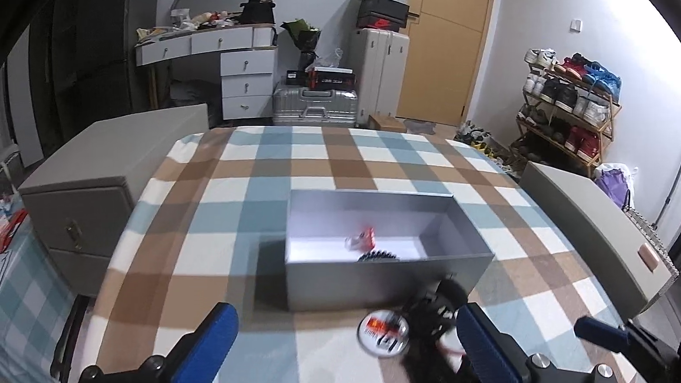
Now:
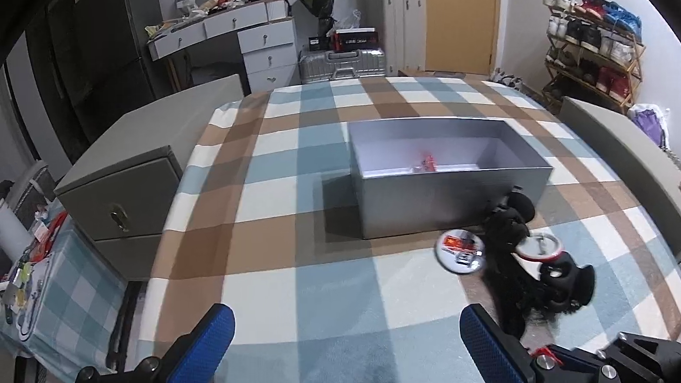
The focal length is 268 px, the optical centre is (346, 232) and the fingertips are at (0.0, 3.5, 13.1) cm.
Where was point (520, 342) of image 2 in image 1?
out of view
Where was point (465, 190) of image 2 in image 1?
[394, 277]
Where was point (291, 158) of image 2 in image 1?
[235, 212]
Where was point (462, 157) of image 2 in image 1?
[405, 230]
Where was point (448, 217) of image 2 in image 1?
[376, 297]
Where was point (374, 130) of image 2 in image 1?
[315, 201]
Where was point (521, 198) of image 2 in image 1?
[453, 285]
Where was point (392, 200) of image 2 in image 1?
[316, 282]
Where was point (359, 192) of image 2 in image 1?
[286, 269]
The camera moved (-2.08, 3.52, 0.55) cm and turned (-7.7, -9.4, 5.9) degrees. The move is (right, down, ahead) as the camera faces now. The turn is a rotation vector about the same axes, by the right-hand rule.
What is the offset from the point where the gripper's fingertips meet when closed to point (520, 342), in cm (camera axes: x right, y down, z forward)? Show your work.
In image 1: out of view, so can't triangulate
Estimated depth ≈ 15.3 cm
Right of the camera ≈ 12.6 cm
Down from the camera ≈ 8.0 cm
From the fingertips = (right, down, depth) - fingertips = (12.6, 8.0, 15.3) - (0.0, 3.5, 13.1) = (12.6, 4.5, 2.2) cm
Would closing now pinch that exact spot? no
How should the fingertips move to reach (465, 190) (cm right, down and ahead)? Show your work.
In image 1: (394, 277)
Lens distortion: too large to triangulate
Estimated depth ≈ 19.5 cm
Right of the camera ≈ 9.4 cm
Down from the camera ≈ -3.3 cm
From the fingertips = (right, down, depth) - fingertips = (9.4, -3.3, 19.5) - (0.0, 3.5, 13.1) = (9.4, -6.8, 6.4) cm
Would closing now pinch that exact spot? no
